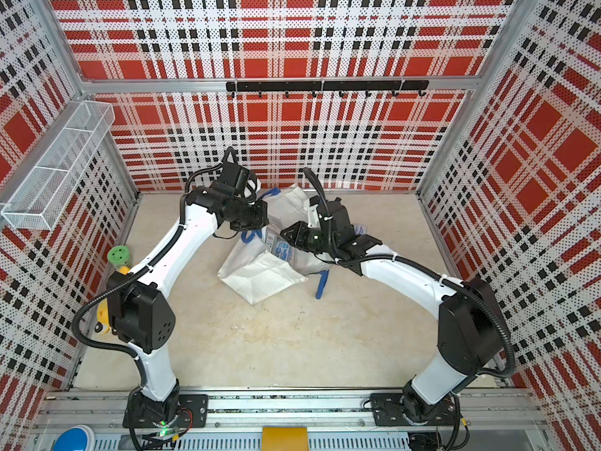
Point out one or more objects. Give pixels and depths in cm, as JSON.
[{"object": "black hook rail", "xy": [286, 86], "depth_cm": 89.0}, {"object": "blue round button", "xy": [79, 437], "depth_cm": 70.2}, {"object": "green round toy", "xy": [119, 255], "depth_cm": 99.5}, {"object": "white wire mesh basket", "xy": [37, 203], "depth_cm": 69.5}]
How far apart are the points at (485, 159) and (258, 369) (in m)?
0.907
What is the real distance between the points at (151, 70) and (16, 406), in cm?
91.5
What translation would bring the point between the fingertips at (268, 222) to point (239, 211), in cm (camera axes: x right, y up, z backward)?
-6.7, 2.5, 14.6
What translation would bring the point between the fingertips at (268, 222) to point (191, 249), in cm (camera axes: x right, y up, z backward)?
-14.1, -4.7, 29.2
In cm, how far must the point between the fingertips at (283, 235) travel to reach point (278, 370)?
36.0
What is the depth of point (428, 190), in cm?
122.0
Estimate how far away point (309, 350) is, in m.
0.851
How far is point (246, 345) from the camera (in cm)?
85.8
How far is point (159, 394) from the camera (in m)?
0.618
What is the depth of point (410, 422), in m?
0.723
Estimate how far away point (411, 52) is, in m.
0.857
